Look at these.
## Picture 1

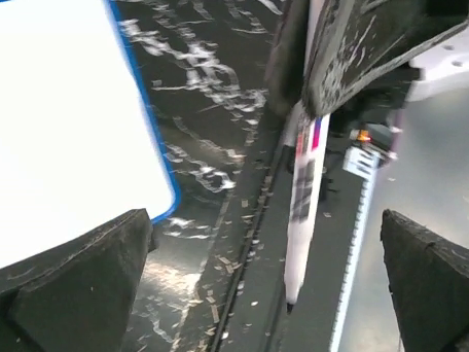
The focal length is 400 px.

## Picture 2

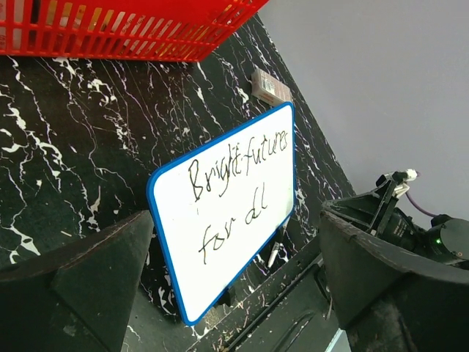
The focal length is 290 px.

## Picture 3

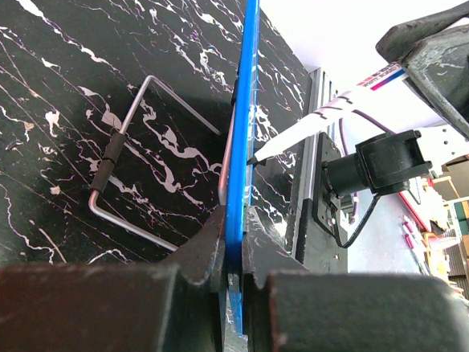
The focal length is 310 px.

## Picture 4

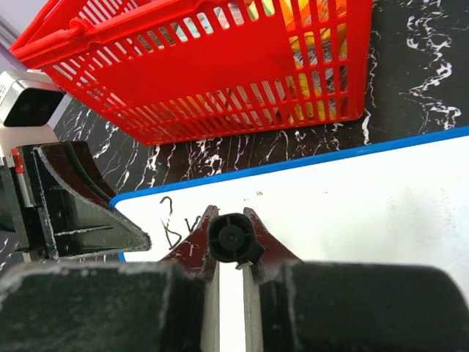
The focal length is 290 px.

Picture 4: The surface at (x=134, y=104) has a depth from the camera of 41.9 centimetres.
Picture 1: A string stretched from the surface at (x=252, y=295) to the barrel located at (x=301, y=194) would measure 29.7 centimetres.
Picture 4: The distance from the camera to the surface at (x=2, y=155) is 22.7 centimetres.
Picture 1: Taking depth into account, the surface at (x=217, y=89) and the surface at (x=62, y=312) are 40.4 centimetres apart.
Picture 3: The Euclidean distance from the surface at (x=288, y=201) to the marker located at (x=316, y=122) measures 29.4 centimetres.
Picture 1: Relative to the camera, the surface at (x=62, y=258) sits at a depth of 9.8 centimetres.
